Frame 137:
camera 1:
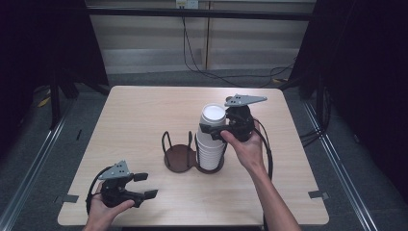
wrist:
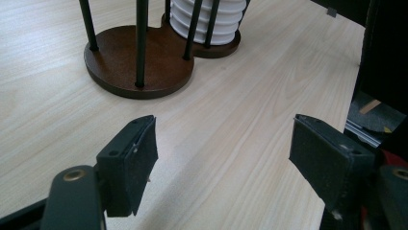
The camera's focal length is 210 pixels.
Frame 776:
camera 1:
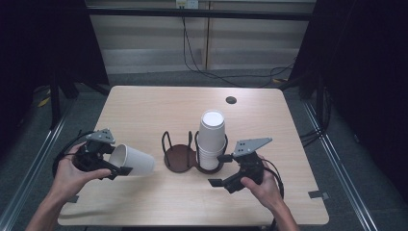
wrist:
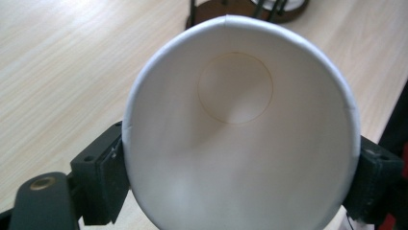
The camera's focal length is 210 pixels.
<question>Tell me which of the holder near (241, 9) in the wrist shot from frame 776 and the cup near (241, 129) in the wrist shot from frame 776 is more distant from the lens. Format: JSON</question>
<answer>{"answer": "holder"}</answer>
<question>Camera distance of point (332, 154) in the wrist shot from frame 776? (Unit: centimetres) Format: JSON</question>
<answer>{"answer_cm": 7.4}</answer>
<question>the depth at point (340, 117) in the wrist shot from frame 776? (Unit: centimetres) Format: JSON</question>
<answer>{"answer_cm": 7.0}</answer>
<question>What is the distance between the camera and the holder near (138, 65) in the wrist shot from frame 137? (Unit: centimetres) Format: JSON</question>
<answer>{"answer_cm": 16.5}</answer>
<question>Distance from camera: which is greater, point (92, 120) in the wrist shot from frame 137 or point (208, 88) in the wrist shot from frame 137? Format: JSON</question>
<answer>{"answer": "point (208, 88) in the wrist shot from frame 137"}</answer>
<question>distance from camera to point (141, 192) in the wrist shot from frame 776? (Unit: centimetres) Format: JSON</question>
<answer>{"answer_cm": 8.0}</answer>
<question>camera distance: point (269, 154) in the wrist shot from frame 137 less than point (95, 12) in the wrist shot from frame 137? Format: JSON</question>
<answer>{"answer": true}</answer>
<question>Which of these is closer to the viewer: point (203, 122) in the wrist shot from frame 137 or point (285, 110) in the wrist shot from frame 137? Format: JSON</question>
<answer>{"answer": "point (203, 122) in the wrist shot from frame 137"}</answer>
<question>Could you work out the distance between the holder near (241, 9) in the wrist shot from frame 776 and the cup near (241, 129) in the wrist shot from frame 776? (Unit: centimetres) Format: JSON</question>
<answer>{"answer_cm": 20.4}</answer>
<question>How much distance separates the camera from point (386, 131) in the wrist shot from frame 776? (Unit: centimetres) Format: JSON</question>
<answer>{"answer_cm": 25.0}</answer>
